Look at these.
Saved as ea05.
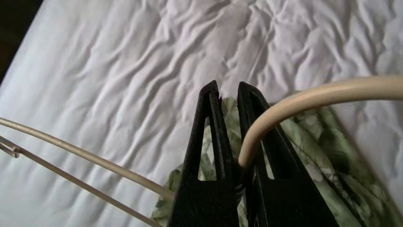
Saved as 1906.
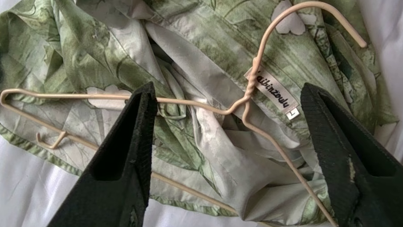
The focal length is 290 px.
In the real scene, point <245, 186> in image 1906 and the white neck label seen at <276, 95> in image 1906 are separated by 0.08 m, point to point.
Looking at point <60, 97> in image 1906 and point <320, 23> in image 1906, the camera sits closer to point <320, 23> in image 1906.
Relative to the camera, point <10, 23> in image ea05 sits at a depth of 1.53 m.
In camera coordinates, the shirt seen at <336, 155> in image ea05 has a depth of 0.46 m.
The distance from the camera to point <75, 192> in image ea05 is 0.60 m.
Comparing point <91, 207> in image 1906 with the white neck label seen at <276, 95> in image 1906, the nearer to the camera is point <91, 207> in image 1906.
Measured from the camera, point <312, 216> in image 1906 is 0.30 m away.
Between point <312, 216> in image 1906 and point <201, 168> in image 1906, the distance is 0.13 m.
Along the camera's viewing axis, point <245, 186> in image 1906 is 0.25 m out.
